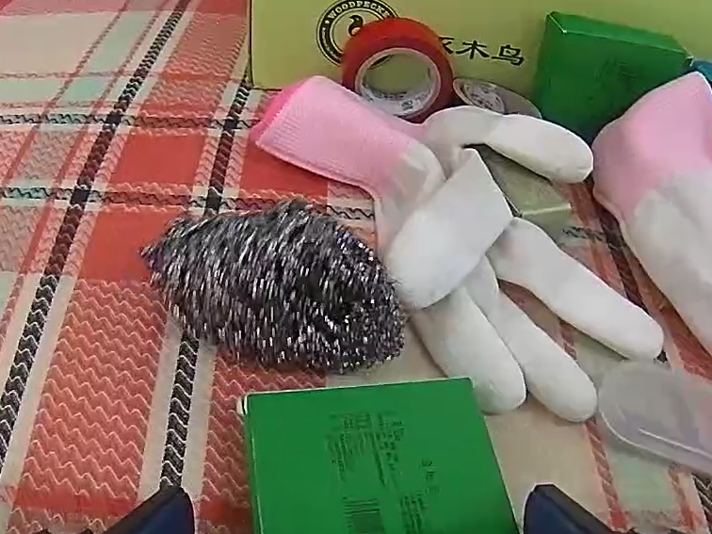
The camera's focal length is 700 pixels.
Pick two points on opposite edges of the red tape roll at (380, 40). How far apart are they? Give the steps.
Real size ~ 4.8 cm
Edge pixels: (346, 41), (452, 89)
Apparent size = sqrt((452 - 346)**2 + (89 - 41)**2) = 116 px
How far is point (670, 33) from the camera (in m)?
0.269
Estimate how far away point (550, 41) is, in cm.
26.4
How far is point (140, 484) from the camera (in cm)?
17.1
